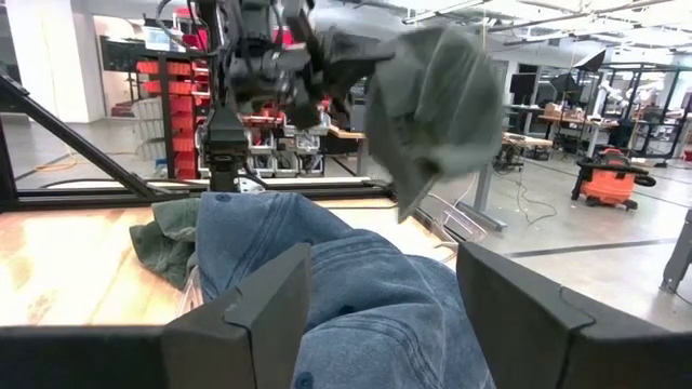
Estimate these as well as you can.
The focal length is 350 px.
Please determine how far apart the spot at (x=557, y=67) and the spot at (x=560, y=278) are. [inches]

165.2

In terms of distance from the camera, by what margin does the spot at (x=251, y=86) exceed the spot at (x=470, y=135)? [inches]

4.7

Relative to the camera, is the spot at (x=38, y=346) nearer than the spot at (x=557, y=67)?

Yes.

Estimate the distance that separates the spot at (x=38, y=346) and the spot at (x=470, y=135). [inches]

13.1

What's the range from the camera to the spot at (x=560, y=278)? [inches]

90.1

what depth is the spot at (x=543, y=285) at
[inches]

2.9

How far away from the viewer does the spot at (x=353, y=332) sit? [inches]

8.1

